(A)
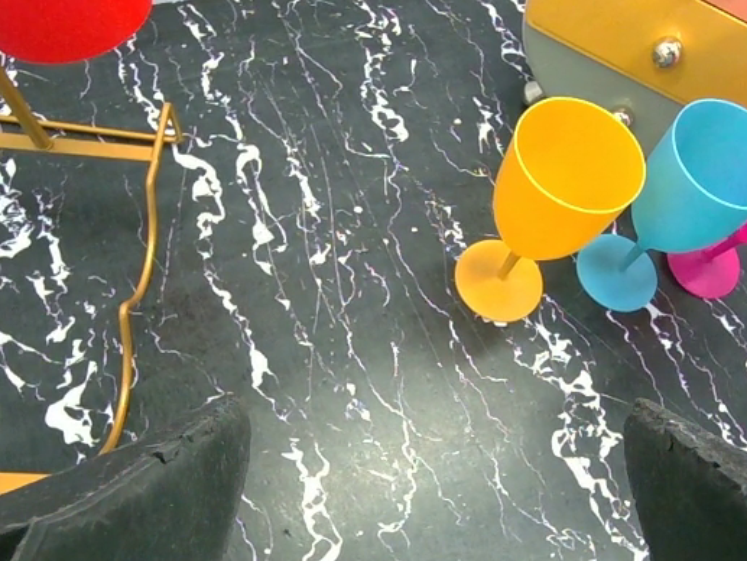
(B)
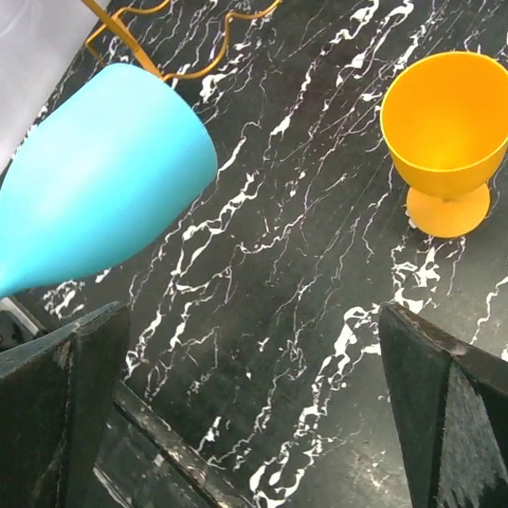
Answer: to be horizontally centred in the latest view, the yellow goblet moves left.
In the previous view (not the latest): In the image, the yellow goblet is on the right.
